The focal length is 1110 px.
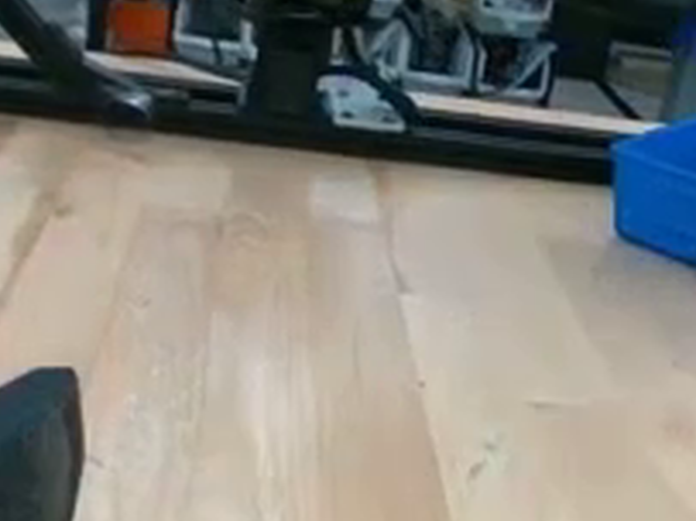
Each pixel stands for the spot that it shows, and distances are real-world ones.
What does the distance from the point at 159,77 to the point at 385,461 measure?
432 millimetres

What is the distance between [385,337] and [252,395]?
0.090 m

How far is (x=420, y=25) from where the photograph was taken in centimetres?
245.4

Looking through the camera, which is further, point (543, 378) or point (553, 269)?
point (553, 269)

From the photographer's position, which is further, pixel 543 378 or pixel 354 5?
pixel 354 5

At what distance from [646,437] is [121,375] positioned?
22.3cm

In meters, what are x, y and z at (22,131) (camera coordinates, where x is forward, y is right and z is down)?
(0.713, -0.212, -0.084)

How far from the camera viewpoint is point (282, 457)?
16.70 inches

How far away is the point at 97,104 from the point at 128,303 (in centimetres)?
25.8

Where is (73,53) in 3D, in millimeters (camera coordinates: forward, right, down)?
(732, -184, -139)

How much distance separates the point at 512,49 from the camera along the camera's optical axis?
8.123ft

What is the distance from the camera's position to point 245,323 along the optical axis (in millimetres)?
518

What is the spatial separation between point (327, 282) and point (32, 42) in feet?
0.969

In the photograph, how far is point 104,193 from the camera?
0.637 meters

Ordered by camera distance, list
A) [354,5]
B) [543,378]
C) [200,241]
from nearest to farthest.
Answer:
[543,378] → [200,241] → [354,5]

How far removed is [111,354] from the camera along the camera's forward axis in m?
0.474

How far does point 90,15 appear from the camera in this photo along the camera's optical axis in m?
2.643

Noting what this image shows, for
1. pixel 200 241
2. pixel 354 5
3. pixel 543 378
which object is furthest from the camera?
pixel 354 5

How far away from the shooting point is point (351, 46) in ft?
2.504

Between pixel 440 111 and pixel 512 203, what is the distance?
0.468 feet

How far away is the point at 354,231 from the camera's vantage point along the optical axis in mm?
637

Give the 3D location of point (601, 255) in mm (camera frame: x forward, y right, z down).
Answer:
(658, 149, -4)
